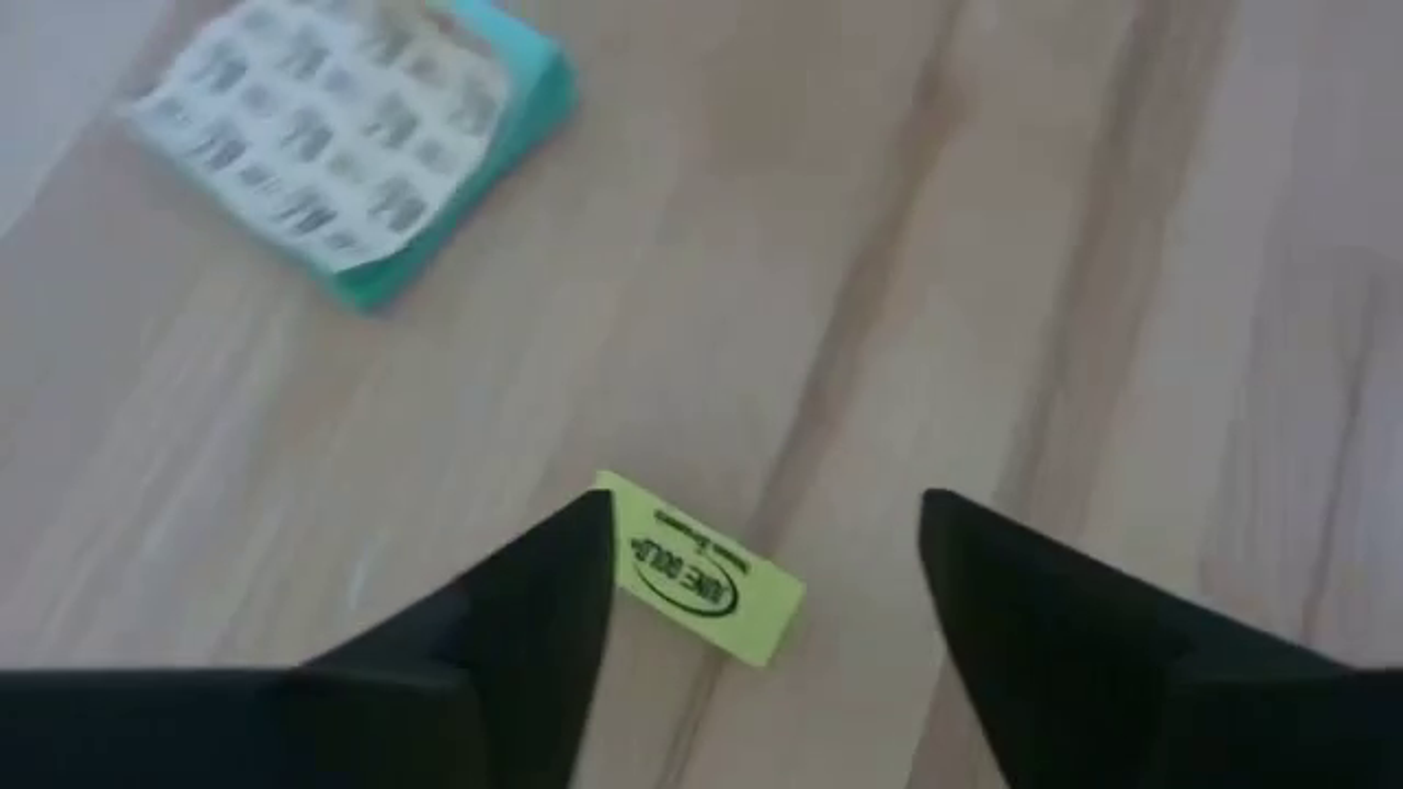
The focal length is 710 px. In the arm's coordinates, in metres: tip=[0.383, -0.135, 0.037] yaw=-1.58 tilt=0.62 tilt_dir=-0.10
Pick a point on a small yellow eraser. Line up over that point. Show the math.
Small yellow eraser: at (717, 590)
Going straight down, the gripper lands at: (743, 542)
Error right in the picture ~ -0.005 m
Error up in the picture ~ -0.009 m
Picture right, in the arm's axes = (cos(yaw), sin(yaw)) = (cos(-1.58), sin(-1.58)) = (-0.009, -1.000)
Picture up, in the arm's axes = (-sin(yaw), cos(yaw)) = (1.000, -0.009)
Move = error right * picture right + error up * picture up = -0.005 * (-0.009, -1.000) + (-0.009) * (1.000, -0.009) = (-0.009, 0.005) m
Target = tip + move = (0.383, -0.135) + (-0.009, 0.005) = (0.374, -0.130) m
Length of the move = sqrt((-0.009)**2 + 0.005**2) = 0.010 m
Lined up before the move (within 0.02 m)? 0.010 < 0.02, so yes
